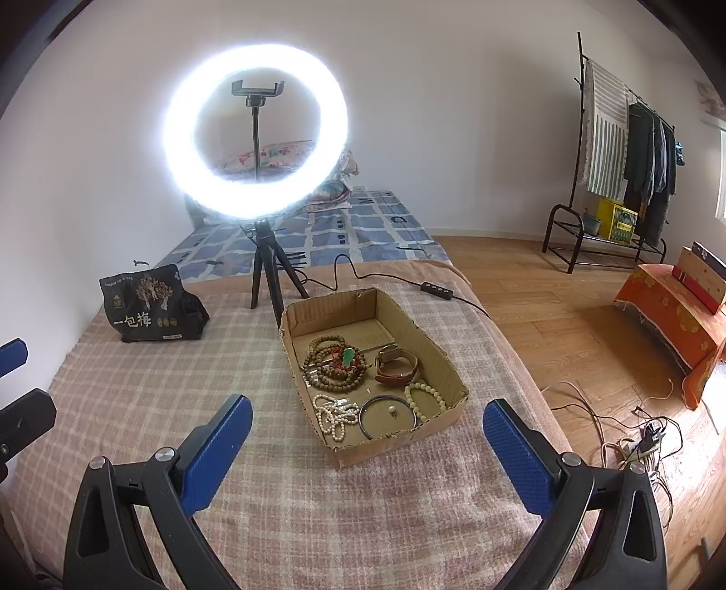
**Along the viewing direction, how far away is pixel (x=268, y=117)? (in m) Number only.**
1.23

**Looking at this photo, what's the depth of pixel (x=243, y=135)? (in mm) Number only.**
1269

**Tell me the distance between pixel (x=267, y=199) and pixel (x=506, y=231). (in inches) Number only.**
75

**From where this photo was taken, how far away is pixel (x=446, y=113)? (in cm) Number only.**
132

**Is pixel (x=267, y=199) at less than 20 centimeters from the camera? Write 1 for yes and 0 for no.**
0

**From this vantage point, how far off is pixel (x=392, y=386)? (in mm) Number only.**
365

